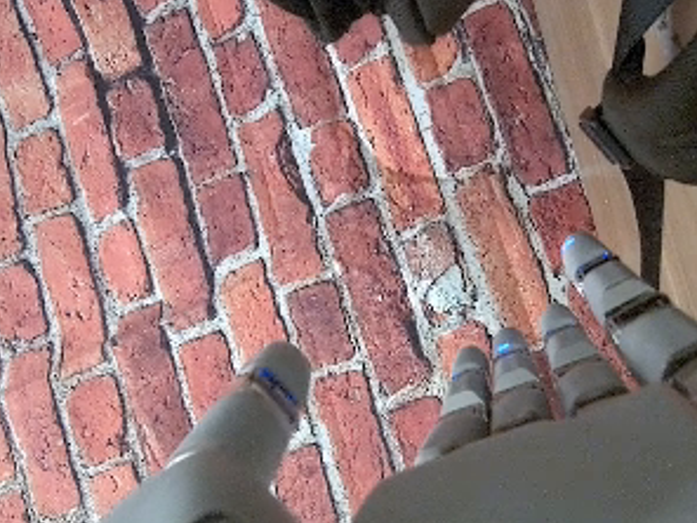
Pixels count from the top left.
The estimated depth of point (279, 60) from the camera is six hundred thirty millimetres.
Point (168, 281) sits six hundred thirty-nine millimetres from the camera.
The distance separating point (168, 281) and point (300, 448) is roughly two hundred thirty-two millimetres.
